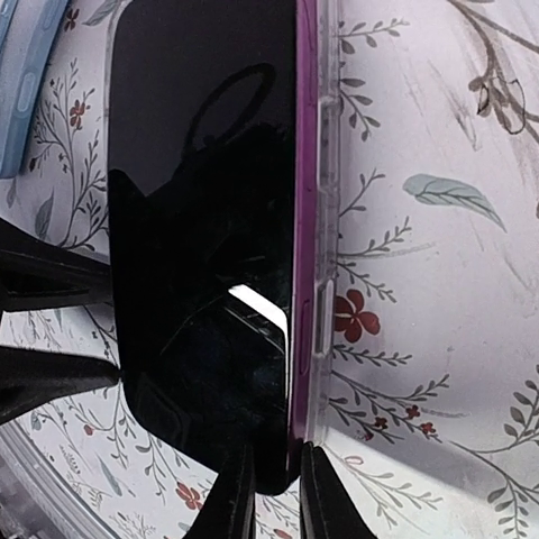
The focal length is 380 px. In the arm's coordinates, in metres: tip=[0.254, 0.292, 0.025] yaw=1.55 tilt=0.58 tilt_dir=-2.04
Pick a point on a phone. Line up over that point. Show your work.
Phone: at (222, 103)
Going straight down, the gripper lands at: (302, 434)
Error right in the image ≈ -0.012 m
Error up in the image ≈ 0.090 m
Image right, in the arm's axes = (cos(yaw), sin(yaw)) = (cos(1.55), sin(1.55)) = (0.021, 1.000)
Image up, in the arm's axes = (-sin(yaw), cos(yaw)) = (-1.000, 0.021)
Move = error right * image right + error up * image up = -0.012 * (0.021, 1.000) + 0.090 * (-1.000, 0.021) = (-0.090, -0.010) m
Goal = tip + move = (0.254, 0.292) + (-0.090, -0.010) = (0.164, 0.282) m
Length of the move = sqrt((-0.090)^2 + (-0.010)^2) = 0.091 m
Lined up already (within 0.02 m)? 0.091 >= 0.02, so no
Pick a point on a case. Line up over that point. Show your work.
Case: at (28, 25)
Going straight down, the gripper lands at: (302, 434)
Error right in the image ≈ -0.155 m
Error up in the image ≈ 0.171 m
Image right, in the arm's axes = (cos(yaw), sin(yaw)) = (cos(1.55), sin(1.55)) = (0.021, 1.000)
Image up, in the arm's axes = (-sin(yaw), cos(yaw)) = (-1.000, 0.021)
Move = error right * image right + error up * image up = -0.155 * (0.021, 1.000) + 0.171 * (-1.000, 0.021) = (-0.174, -0.151) m
Goal = tip + move = (0.254, 0.292) + (-0.174, -0.151) = (0.080, 0.141) m
Length of the move = sqrt((-0.174)^2 + (-0.151)^2) = 0.230 m
Lined up already (within 0.02 m)? 0.230 >= 0.02, so no
